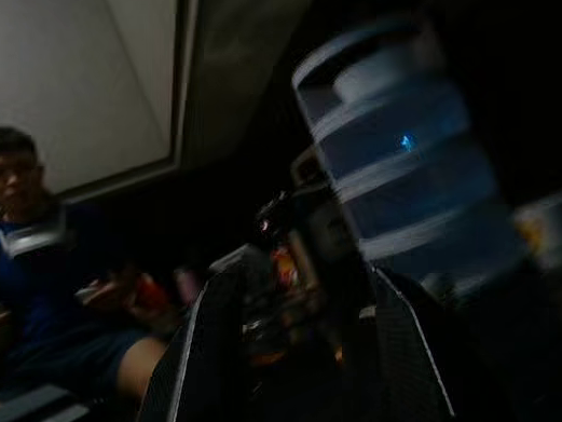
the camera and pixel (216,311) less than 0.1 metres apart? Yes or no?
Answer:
yes
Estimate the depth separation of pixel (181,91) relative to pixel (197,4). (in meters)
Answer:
0.304
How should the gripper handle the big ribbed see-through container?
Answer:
Hold it firmly around its body and move it slowly, since it may be heavy if it has liquid in it.
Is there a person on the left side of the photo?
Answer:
Yes, a person with short dark hair is on the left.
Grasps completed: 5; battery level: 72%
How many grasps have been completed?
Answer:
5 grasps
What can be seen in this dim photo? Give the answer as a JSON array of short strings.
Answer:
["person in a dark blue top and shorts", "large ribbed bluish see-through container", "dark gripper fingers", "blurry clutter in the background", "pale panel at the upper left"]
